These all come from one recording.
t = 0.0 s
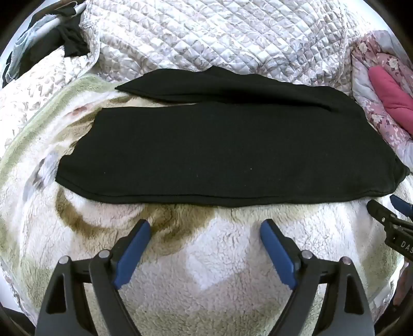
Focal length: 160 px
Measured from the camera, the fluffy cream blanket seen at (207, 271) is 9.2 centimeters away.
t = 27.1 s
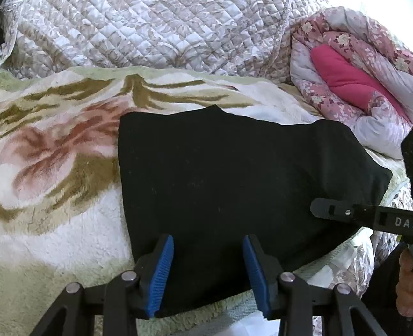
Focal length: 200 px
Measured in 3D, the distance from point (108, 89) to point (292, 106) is 37.9 centimeters.
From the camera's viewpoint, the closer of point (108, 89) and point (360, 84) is point (108, 89).
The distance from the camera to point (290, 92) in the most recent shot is 53.5 centimeters.
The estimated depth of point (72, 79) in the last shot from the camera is 28.1 centimeters.
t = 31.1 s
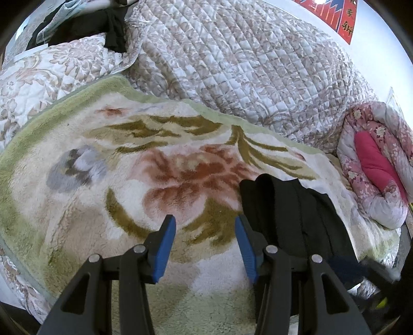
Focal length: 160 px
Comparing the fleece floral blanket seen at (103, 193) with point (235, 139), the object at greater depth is point (235, 139).
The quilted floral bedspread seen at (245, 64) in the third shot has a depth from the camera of 39.3 centimeters.
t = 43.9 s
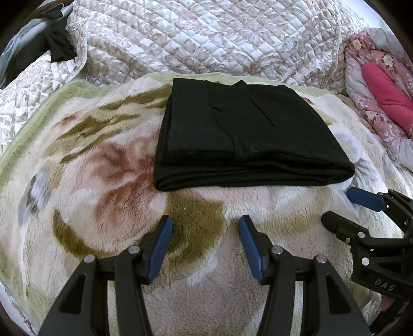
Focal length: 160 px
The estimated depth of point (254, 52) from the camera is 30.1 centimeters.
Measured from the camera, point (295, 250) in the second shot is 13.8 centimeters away.
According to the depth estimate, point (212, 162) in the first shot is 14.4 centimeters from the camera.
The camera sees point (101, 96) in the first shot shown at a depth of 26.1 centimeters.
